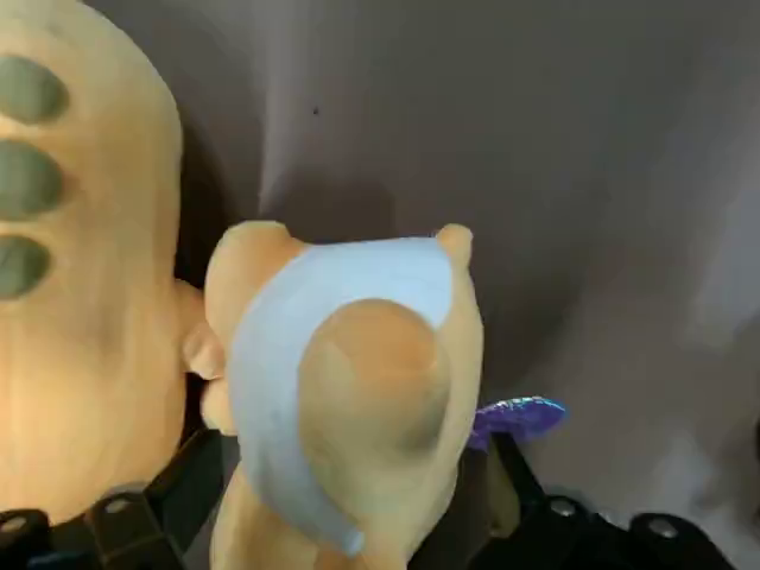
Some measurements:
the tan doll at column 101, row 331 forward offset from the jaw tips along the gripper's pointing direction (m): 0.021
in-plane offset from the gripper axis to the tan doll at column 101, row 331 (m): 0.099 to the left, then 0.033 up
